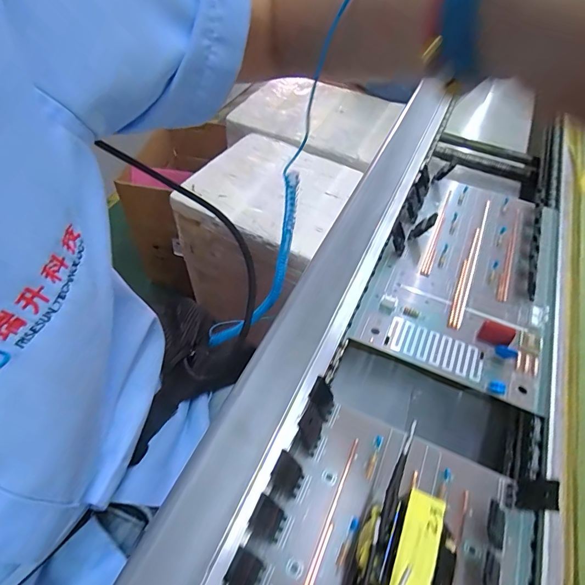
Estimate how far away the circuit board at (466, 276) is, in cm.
31.9
